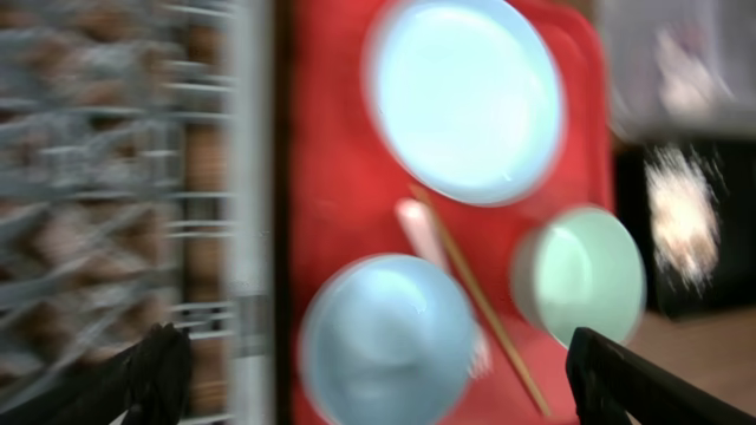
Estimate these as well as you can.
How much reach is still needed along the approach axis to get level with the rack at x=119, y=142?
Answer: about 16.1 cm
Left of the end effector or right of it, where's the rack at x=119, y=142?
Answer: left
